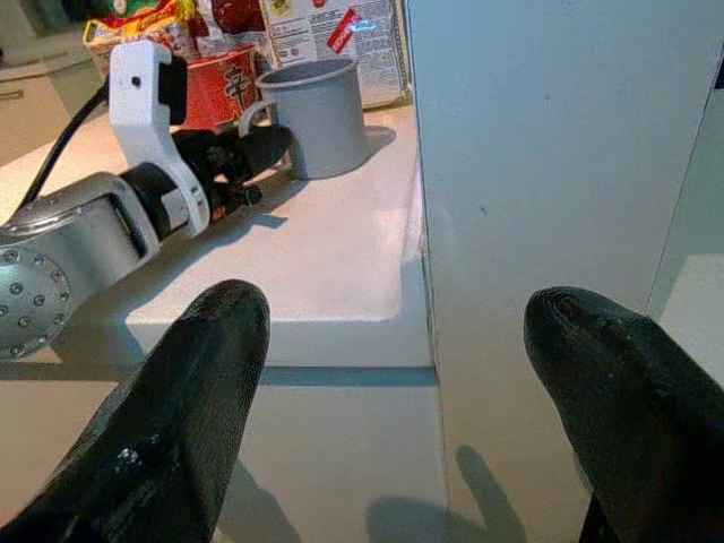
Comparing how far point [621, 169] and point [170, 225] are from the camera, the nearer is point [621, 169].
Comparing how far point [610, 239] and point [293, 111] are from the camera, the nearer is point [610, 239].
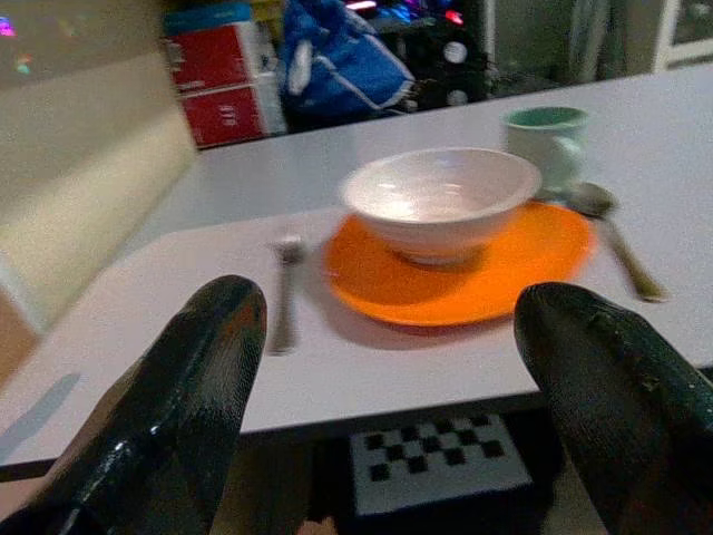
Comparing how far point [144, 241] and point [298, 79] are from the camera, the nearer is point [144, 241].
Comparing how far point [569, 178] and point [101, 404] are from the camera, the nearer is point [101, 404].
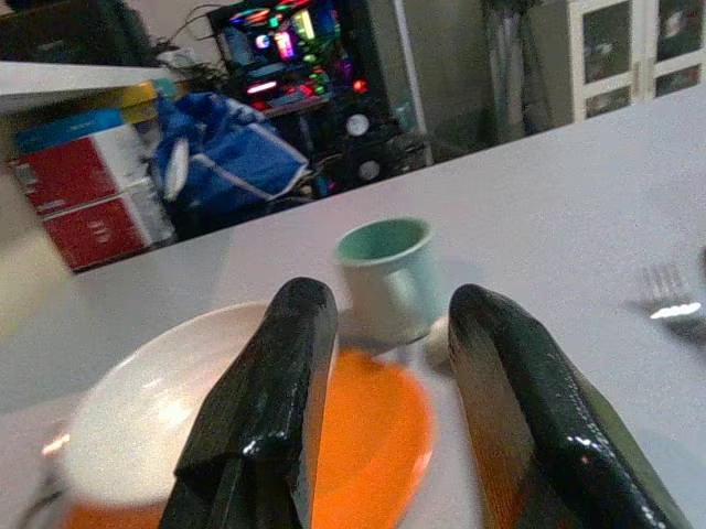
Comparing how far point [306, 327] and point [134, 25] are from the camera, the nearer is point [306, 327].
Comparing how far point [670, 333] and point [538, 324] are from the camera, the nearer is point [538, 324].
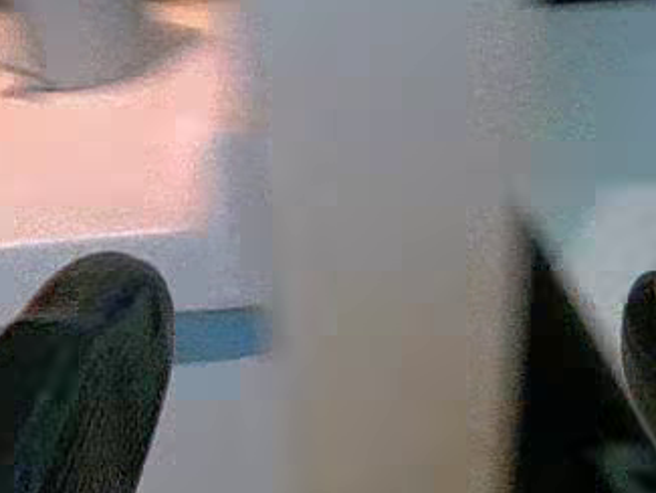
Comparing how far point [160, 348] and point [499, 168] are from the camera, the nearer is point [160, 348].
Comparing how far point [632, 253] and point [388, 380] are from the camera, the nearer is point [388, 380].
